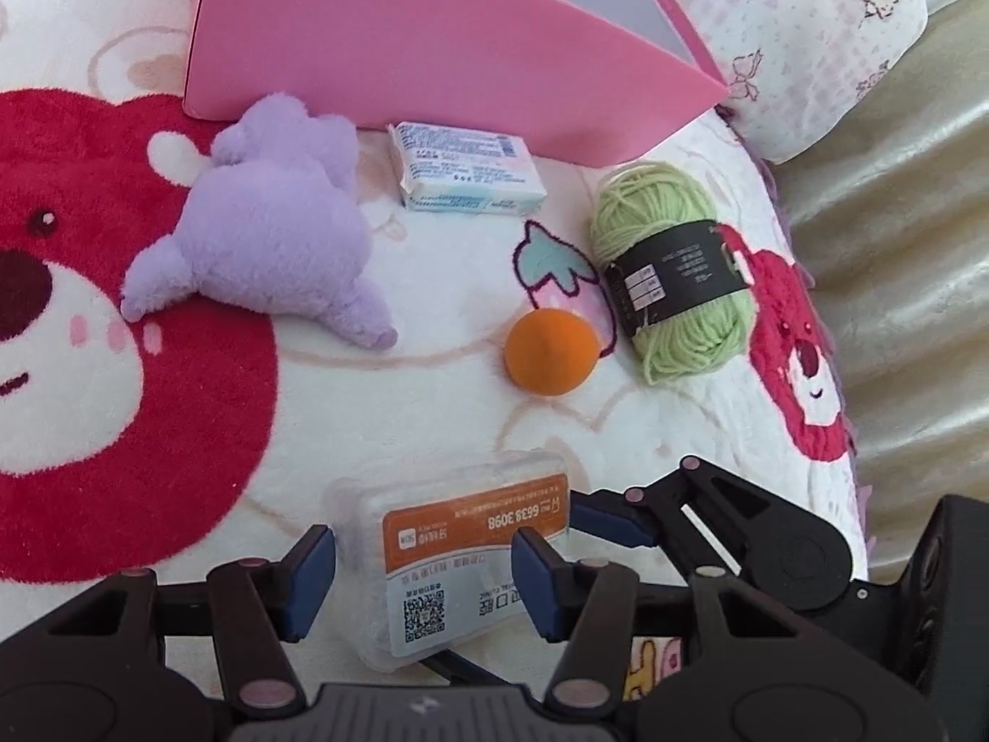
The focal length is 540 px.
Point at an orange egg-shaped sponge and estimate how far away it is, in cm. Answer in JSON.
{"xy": [551, 351], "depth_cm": 22.2}
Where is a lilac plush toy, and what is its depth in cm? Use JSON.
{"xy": [272, 236], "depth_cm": 17.3}
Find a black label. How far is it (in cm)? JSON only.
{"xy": [666, 266], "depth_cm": 24.5}
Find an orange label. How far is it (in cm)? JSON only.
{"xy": [458, 545], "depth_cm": 15.5}
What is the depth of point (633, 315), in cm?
26.9
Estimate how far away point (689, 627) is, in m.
0.086
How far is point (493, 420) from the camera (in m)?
0.234
